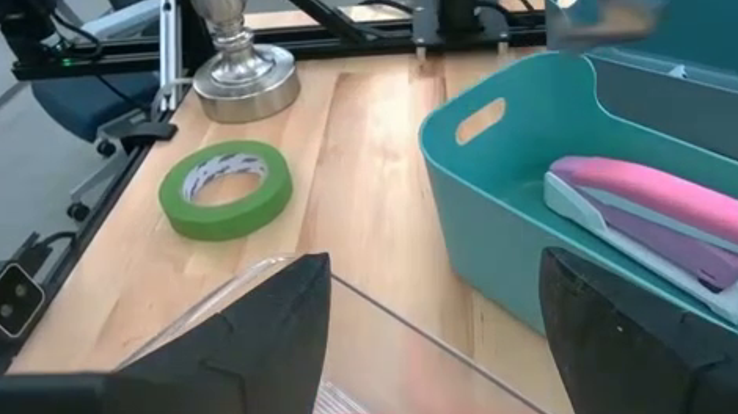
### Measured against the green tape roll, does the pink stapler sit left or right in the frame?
right

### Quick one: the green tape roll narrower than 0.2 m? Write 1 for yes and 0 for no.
1

